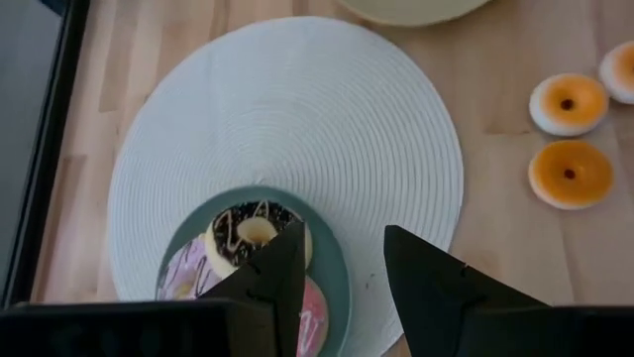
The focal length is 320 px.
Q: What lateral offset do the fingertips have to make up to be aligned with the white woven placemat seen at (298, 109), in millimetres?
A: Best guess: 32mm to the left.
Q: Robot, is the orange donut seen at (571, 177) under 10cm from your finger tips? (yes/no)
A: No
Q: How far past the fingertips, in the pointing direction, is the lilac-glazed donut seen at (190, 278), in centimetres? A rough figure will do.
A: About 12cm along the axis.
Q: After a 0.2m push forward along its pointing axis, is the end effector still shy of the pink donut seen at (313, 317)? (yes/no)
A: No
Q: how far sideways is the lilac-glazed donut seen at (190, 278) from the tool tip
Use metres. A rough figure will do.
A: It comes to 0.12m to the left.
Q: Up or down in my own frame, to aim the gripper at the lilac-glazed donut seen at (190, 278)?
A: The gripper should go down.
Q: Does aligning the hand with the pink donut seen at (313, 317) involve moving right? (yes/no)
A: No
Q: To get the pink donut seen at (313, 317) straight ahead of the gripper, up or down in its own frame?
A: Move the gripper down.
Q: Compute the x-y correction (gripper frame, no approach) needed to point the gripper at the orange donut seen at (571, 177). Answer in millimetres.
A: Go 171mm to the right and 20mm down.
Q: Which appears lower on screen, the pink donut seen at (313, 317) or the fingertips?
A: The pink donut seen at (313, 317) is lower in the picture.
